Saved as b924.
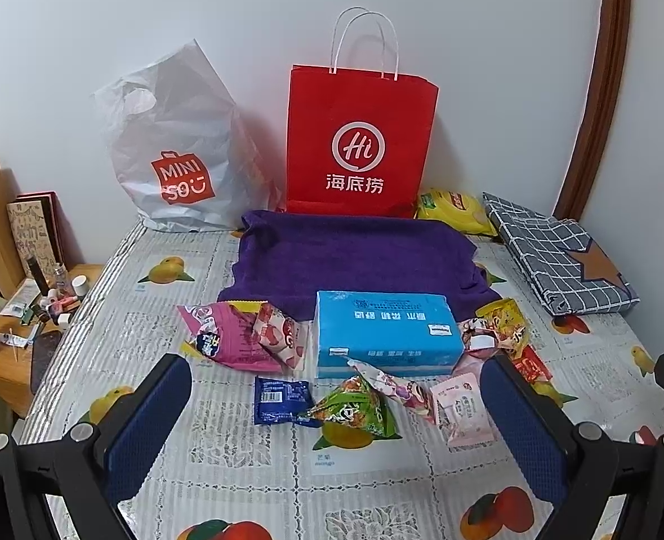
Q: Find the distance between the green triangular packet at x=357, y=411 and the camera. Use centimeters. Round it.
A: 30 cm
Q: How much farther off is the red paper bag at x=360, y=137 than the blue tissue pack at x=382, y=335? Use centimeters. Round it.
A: 17 cm
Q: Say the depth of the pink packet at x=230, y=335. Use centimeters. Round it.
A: 33 cm
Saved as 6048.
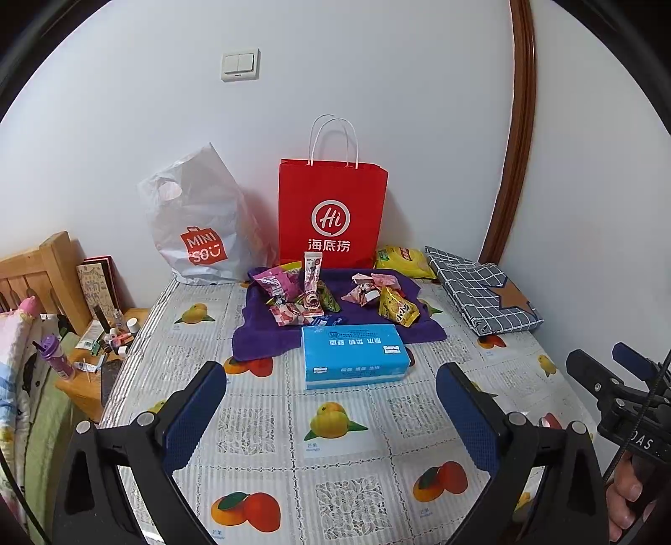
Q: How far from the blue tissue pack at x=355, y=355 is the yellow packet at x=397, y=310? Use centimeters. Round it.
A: 15 cm
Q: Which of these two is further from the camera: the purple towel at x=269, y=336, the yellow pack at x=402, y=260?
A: the yellow pack
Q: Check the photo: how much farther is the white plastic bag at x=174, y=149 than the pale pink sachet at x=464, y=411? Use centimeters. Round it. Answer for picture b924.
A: 15 cm
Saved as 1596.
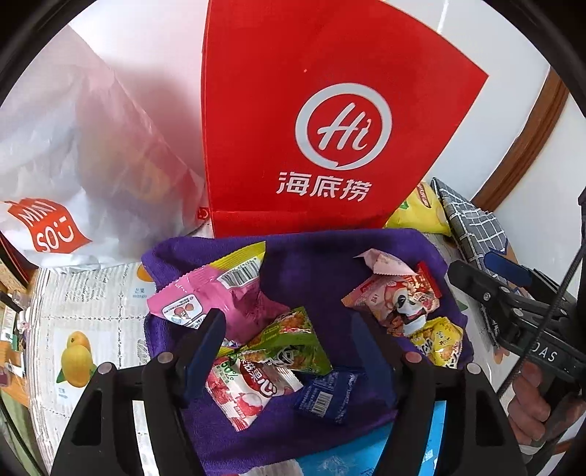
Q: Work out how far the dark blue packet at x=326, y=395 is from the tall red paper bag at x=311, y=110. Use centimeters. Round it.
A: 23 cm
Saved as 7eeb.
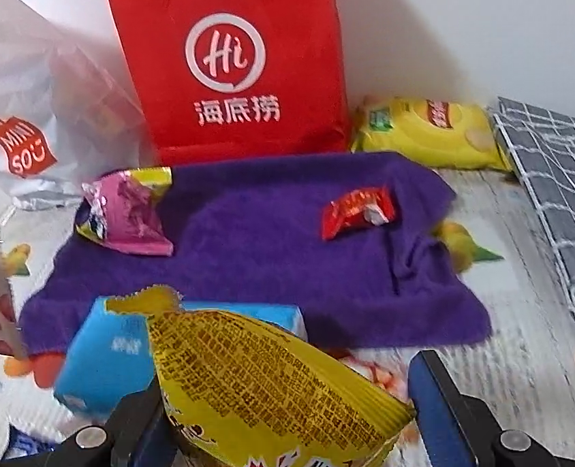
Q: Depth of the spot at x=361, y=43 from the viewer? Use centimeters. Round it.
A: 48 cm
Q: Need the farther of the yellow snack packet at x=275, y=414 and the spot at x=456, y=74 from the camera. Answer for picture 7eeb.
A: the spot at x=456, y=74
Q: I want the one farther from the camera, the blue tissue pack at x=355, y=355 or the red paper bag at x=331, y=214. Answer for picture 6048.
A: the red paper bag
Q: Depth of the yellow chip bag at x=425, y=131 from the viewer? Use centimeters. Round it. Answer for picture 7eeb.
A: 44 cm
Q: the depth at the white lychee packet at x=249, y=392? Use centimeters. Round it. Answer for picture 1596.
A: 15 cm
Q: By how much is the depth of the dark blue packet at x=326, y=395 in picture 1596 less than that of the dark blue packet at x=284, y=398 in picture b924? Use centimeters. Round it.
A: 15 cm
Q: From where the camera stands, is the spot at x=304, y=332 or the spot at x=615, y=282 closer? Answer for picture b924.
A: the spot at x=304, y=332
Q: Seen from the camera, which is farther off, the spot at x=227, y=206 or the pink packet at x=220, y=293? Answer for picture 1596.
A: the spot at x=227, y=206
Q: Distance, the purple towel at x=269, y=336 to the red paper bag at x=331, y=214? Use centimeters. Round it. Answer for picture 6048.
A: 29 cm
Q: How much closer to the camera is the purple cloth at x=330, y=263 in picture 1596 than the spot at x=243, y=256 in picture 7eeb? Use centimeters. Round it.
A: 12 cm
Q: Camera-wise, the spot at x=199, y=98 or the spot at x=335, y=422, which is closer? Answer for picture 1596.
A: the spot at x=335, y=422
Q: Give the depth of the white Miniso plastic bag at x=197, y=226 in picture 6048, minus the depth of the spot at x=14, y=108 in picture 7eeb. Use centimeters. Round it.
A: 7 cm
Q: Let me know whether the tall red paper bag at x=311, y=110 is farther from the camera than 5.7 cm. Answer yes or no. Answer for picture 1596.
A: yes
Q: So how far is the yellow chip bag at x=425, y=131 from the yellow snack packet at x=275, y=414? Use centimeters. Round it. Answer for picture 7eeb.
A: 42 cm
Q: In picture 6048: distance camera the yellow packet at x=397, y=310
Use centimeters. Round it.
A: 47 cm
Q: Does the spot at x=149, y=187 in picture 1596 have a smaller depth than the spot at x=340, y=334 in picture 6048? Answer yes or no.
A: yes
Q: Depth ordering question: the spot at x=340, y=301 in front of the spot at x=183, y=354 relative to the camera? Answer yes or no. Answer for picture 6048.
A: no
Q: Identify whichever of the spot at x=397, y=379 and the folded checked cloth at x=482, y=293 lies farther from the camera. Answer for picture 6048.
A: the folded checked cloth at x=482, y=293
